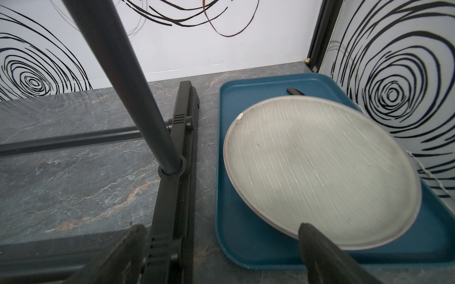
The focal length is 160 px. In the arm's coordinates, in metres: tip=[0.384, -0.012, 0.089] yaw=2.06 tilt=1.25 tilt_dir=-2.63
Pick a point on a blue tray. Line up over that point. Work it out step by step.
Blue tray: at (253, 245)
Spot straight below the gripper: (228, 259)
Gap right in the image ≈ 0.024 m
Gap up in the image ≈ 0.011 m
Image right, in the arm's axes = (cos(yaw), sin(yaw)) = (cos(2.06), sin(2.06)) = (-0.470, 0.883)
Image up, in the arm's axes = (-sin(yaw), cos(yaw)) = (-0.883, -0.470)
Move = gap right × image right + gap up × image up = 0.024 × (-0.470, 0.883) + 0.011 × (-0.883, -0.470) = (-0.021, 0.016) m
Goal = tip + move = (0.384, -0.012) + (-0.021, 0.016) = (0.363, 0.004) m
Distance to move = √((-0.021)² + 0.016²) = 0.026 m
Already lined up (within 0.02 m)? 0.026 ≥ 0.02, so no
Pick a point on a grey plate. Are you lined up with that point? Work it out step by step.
Grey plate: at (318, 168)
Spot straight below the gripper: (228, 259)
Gap right in the image ≈ 0.113 m
Gap up in the image ≈ 0.086 m
Image right, in the arm's axes = (cos(yaw), sin(yaw)) = (cos(2.06), sin(2.06)) = (-0.470, 0.883)
Image up, in the arm's axes = (-sin(yaw), cos(yaw)) = (-0.883, -0.470)
Move = gap right × image right + gap up × image up = 0.113 × (-0.470, 0.883) + 0.086 × (-0.883, -0.470) = (-0.129, 0.059) m
Goal = tip + move = (0.384, -0.012) + (-0.129, 0.059) = (0.255, 0.047) m
Distance to move = √((-0.129)² + 0.059²) = 0.142 m
Lined up (within 0.02 m)? 0.142 ≥ 0.02, so no
